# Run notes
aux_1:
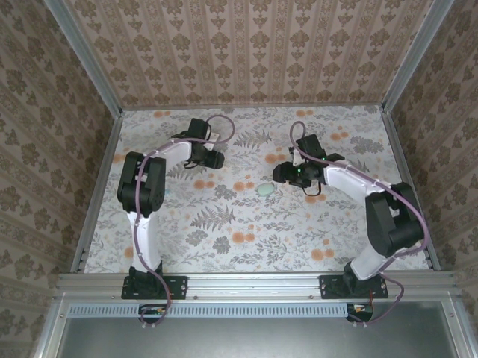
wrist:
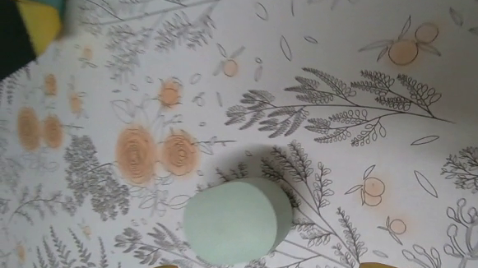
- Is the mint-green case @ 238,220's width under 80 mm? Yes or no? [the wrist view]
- Yes
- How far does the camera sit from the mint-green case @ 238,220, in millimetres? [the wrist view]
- 157 mm
